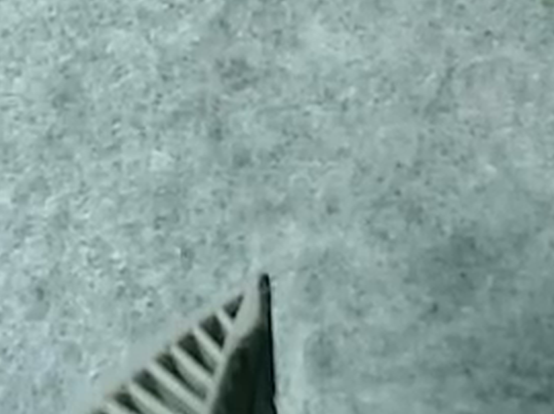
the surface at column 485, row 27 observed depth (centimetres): 17
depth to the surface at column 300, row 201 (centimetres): 17
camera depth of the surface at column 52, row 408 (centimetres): 18
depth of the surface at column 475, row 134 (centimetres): 16
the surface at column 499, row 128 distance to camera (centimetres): 16
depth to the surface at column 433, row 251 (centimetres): 16
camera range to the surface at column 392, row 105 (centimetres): 17
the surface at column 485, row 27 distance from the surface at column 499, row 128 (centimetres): 2
